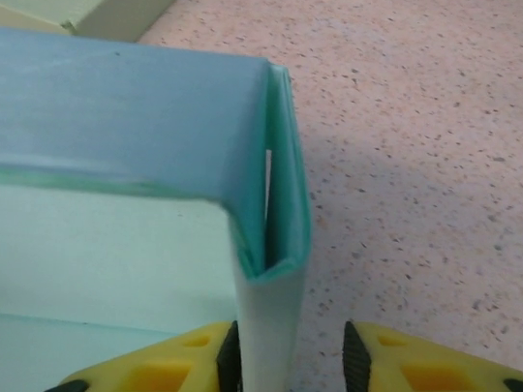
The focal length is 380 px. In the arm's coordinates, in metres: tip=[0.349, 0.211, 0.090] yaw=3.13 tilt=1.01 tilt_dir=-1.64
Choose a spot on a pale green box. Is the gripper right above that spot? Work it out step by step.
Pale green box: at (112, 2)
Where the gripper would land: (275, 380)
Offset right in the picture ≈ -0.100 m
Offset up in the picture ≈ 0.198 m
Picture right, in the arm's axes = (cos(yaw), sin(yaw)) = (cos(3.13), sin(3.13)) = (-1.000, 0.012)
Picture up, in the arm's axes = (-sin(yaw), cos(yaw)) = (-0.012, -1.000)
Move = offset right * picture right + offset up * picture up = -0.100 * (-1.000, 0.012) + 0.198 * (-0.012, -1.000) = (0.098, -0.199) m
New position = tip + move = (0.349, 0.211) + (0.098, -0.199) = (0.447, 0.012) m
Distance to move = sqrt(0.098^2 + (-0.199)^2) = 0.222 m
Lined up (within 0.02 m)? 0.222 >= 0.02, so no
